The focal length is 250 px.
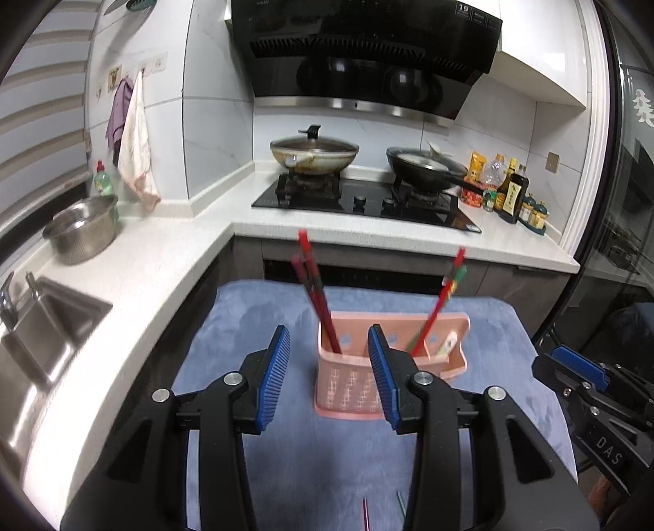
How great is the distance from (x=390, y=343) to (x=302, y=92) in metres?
1.009

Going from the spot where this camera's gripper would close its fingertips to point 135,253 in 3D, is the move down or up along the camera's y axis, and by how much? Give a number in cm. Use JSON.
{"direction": "up", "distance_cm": 6.2}

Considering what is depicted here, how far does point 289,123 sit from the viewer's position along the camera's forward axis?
3.342ft

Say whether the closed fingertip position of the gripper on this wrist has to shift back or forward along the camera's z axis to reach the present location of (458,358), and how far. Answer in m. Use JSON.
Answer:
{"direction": "forward", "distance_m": 0.150}

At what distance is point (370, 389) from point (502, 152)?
52.84 inches

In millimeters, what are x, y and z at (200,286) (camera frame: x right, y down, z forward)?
(-285, 48, 516)

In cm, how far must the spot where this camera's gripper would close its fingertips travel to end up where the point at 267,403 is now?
6.0

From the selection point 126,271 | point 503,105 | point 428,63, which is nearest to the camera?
point 126,271

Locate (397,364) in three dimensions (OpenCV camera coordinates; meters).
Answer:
(0.026, 0.038, 0.088)

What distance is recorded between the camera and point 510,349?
40.0 centimetres

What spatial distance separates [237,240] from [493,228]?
0.904 metres

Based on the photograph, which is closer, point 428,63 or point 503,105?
point 428,63

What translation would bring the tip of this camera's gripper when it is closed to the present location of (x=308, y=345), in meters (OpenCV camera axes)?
(-0.032, 0.101, 0.277)

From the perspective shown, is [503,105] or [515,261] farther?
[503,105]

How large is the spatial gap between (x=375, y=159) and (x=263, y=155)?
0.537 m

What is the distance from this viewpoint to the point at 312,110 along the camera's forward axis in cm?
98.1

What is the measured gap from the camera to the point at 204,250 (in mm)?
520

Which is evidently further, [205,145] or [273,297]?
[205,145]

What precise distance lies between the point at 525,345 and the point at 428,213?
1.804 ft

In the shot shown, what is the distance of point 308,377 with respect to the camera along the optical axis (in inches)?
14.05

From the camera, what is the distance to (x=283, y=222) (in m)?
0.665

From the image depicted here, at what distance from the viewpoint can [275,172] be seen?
111.8cm

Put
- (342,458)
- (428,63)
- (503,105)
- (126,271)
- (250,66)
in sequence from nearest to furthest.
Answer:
(342,458) < (126,271) < (428,63) < (250,66) < (503,105)

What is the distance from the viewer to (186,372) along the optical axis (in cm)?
33.2

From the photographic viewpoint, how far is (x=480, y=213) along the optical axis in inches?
36.60

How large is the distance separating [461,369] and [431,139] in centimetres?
108.8

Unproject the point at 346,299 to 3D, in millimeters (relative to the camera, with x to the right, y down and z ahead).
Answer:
(38, 69, 507)
